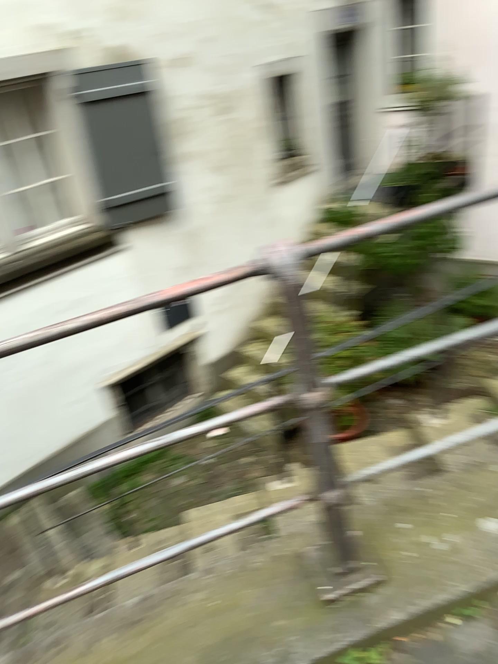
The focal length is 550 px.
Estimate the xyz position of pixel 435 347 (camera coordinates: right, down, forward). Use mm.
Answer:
(417, 39, 1233)

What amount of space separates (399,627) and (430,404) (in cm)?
255

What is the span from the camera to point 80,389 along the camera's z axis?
4.77 meters

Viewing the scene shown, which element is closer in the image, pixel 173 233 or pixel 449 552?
pixel 449 552

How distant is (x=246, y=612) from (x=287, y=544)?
23 centimetres

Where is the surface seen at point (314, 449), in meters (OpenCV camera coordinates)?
(0.15, 0.27, 1.27)

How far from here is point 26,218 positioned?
4363 millimetres

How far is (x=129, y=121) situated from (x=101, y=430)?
266 centimetres

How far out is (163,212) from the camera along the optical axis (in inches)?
188

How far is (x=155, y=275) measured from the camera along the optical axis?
4.91 metres

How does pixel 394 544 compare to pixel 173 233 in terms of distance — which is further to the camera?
pixel 173 233

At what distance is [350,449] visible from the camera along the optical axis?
3.63 m

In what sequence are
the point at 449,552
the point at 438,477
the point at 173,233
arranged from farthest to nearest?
1. the point at 173,233
2. the point at 438,477
3. the point at 449,552

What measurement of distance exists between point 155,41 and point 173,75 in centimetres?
28

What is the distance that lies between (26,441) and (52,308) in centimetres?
112

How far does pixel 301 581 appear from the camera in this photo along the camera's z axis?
4.94 feet

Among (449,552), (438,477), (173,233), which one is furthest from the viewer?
(173,233)

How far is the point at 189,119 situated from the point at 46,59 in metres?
1.30

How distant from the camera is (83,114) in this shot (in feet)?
13.5

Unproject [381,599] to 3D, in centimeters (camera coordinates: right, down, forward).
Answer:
(34, 70, 143)

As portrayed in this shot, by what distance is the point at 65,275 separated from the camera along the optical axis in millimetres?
4328

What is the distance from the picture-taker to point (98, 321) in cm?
92
